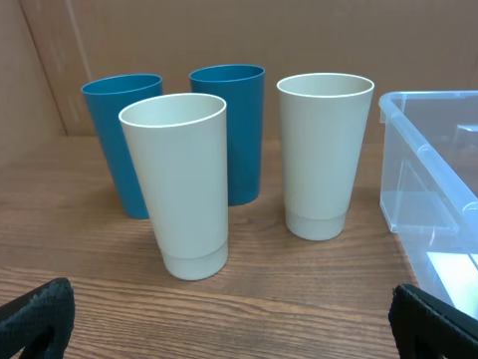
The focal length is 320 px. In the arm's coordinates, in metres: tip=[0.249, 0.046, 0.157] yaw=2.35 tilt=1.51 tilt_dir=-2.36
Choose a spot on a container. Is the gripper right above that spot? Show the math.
Container: pixel (463, 205)
Spot straight below the gripper: below the picture
Offset right in the picture ≈ 0.127 m
Offset up in the picture ≈ 0.085 m
Picture right, in the arm's axes = (cos(yaw), sin(yaw)) = (cos(2.35), sin(2.35)) = (-0.703, 0.711)
Picture up, in the arm's axes = (-sin(yaw), cos(yaw)) = (-0.711, -0.703)
Move = offset right * picture right + offset up * picture up = 0.127 * (-0.703, 0.711) + 0.085 * (-0.711, -0.703) = (-0.150, 0.031) m
Target = tip + move = (0.249, 0.046) + (-0.150, 0.031) = (0.099, 0.077) m
Distance to move = sqrt((-0.150)^2 + 0.031^2) = 0.153 m
Lined up (within 0.02 m)? 0.153 >= 0.02, so no
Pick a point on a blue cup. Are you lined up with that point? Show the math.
Blue cup: pixel (113, 96)
Spot straight below the gripper: below the picture
Offset right in the picture ≈ -0.126 m
Offset up in the picture ≈ 0.264 m
Picture right, in the arm's axes = (cos(yaw), sin(yaw)) = (cos(2.35), sin(2.35)) = (-0.703, 0.711)
Picture up, in the arm's axes = (-sin(yaw), cos(yaw)) = (-0.711, -0.703)
Move = offset right * picture right + offset up * picture up = -0.126 * (-0.703, 0.711) + 0.264 * (-0.711, -0.703) = (-0.099, -0.275) m
Target = tip + move = (0.249, 0.046) + (-0.099, -0.275) = (0.150, -0.229) m
Distance to move = sqrt((-0.099)^2 + (-0.275)^2) = 0.292 m
Lined up (within 0.02 m)? 0.292 >= 0.02, so no
